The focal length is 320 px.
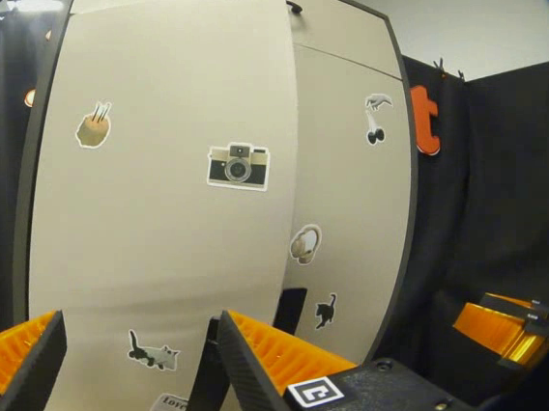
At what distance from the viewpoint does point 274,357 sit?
0.111 metres

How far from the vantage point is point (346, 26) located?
13.70 inches

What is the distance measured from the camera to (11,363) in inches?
2.64

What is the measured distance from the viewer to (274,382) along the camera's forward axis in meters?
0.093

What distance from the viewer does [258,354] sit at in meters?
0.114
